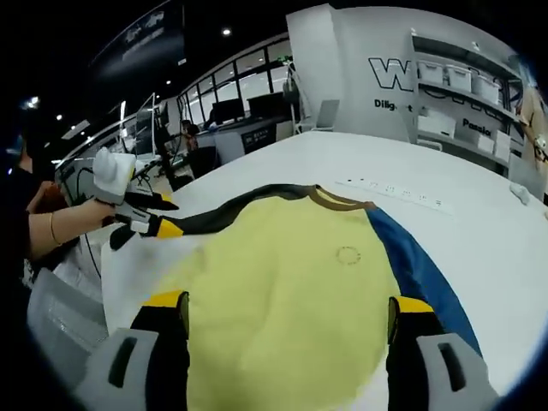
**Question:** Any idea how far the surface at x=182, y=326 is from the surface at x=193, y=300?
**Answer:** Approx. 15.5cm

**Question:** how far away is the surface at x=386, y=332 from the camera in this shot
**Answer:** Approx. 13.4cm

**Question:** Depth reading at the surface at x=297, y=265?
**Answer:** Approx. 23.1cm

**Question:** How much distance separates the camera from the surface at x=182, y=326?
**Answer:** Approx. 6.9cm

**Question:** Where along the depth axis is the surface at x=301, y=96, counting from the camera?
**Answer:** Approx. 204.1cm

